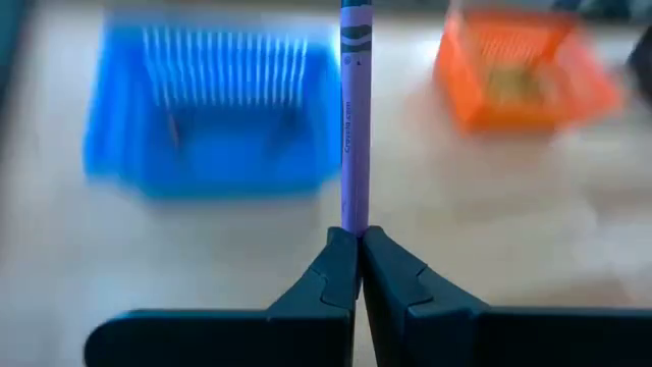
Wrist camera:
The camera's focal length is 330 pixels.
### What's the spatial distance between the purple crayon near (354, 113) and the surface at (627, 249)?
roughly 34.6 cm

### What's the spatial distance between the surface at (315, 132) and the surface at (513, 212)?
roughly 18.6 cm

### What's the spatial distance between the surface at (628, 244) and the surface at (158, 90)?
roughly 43.1 cm

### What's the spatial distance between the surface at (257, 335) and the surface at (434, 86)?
roughly 33.5 cm

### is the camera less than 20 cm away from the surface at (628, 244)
no

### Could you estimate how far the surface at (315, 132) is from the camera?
roughly 26.6 cm

